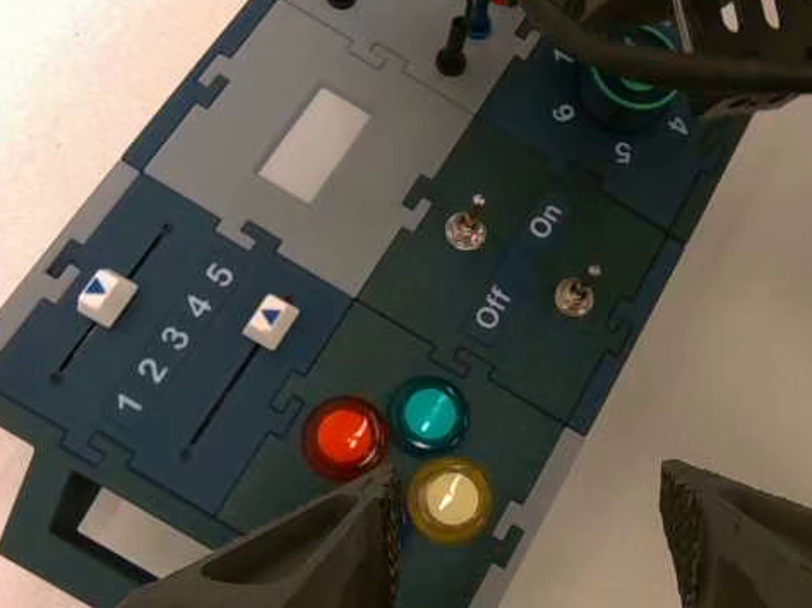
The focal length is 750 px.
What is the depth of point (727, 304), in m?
0.422
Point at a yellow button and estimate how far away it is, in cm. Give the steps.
Location: (449, 499)
Endpoints: (449, 458), (449, 543)
Size in pixels = 543 - 458 = 85 px
True size ≈ 3.2 cm
Depth = focal length · true size / size in pixels = 750 · 3.2 / 85 = 28.2 cm
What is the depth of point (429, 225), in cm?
30.7
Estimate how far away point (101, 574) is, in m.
0.262
